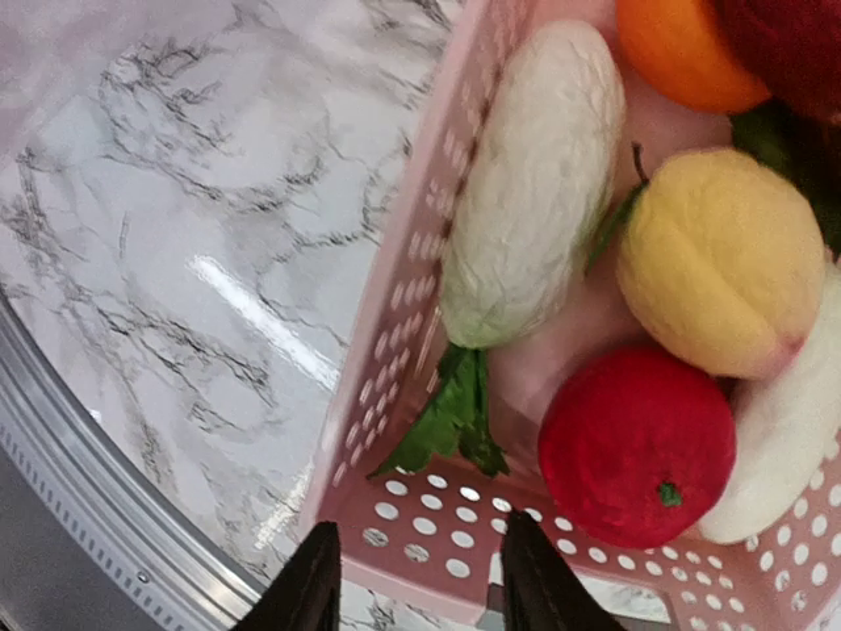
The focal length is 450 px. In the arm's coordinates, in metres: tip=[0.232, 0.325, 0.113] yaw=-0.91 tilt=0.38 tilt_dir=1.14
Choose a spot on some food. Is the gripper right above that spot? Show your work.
Food: pixel (637, 434)
Going straight down, the gripper lands at: (447, 430)
Offset right in the image ≈ 0.062 m
Offset up in the image ≈ 0.010 m
Image right, in the arm's axes = (cos(yaw), sin(yaw)) = (cos(-0.91), sin(-0.91)) = (0.614, -0.790)
Image up, in the arm's axes = (-sin(yaw), cos(yaw)) = (0.790, 0.614)
Move = offset right × image right + offset up × image up = 0.062 × (0.614, -0.790) + 0.010 × (0.790, 0.614) = (0.046, -0.043) m
Goal = tip + move = (0.232, 0.325) + (0.046, -0.043) = (0.278, 0.282) m
Distance to move = √(0.046² + (-0.043)²) = 0.063 m
Lined up (within 0.02 m)? 0.063 ≥ 0.02, so no
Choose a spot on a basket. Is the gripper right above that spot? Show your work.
Basket: pixel (422, 535)
Going straight down, the gripper lands at: (447, 430)
Offset right in the image ≈ -0.005 m
Offset up in the image ≈ -0.031 m
Image right, in the arm's axes = (cos(yaw), sin(yaw)) = (cos(-0.91), sin(-0.91)) = (0.614, -0.790)
Image up, in the arm's axes = (-sin(yaw), cos(yaw)) = (0.790, 0.614)
Move = offset right × image right + offset up × image up = -0.005 × (0.614, -0.790) + (-0.031) × (0.790, 0.614) = (-0.028, -0.015) m
Goal = tip + move = (0.232, 0.325) + (-0.028, -0.015) = (0.204, 0.310) m
Distance to move = √((-0.028)² + (-0.015)²) = 0.032 m
Lined up (within 0.02 m)? 0.032 ≥ 0.02, so no
